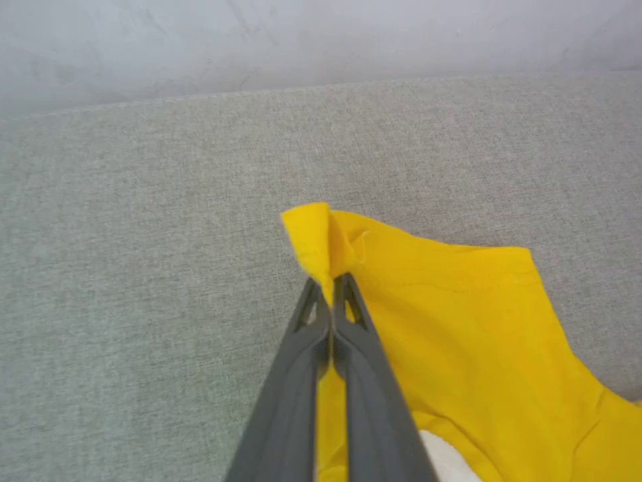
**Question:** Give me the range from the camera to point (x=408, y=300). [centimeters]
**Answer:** approx. 15.1 centimeters

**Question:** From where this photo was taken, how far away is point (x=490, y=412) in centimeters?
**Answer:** approx. 13.6 centimeters

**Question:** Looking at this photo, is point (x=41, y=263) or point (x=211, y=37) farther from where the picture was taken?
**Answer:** point (x=211, y=37)

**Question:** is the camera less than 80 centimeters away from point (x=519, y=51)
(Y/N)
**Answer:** Y

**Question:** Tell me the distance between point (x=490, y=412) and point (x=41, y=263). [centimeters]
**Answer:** approx. 21.5 centimeters

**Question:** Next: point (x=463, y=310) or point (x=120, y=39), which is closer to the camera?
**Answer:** point (x=463, y=310)

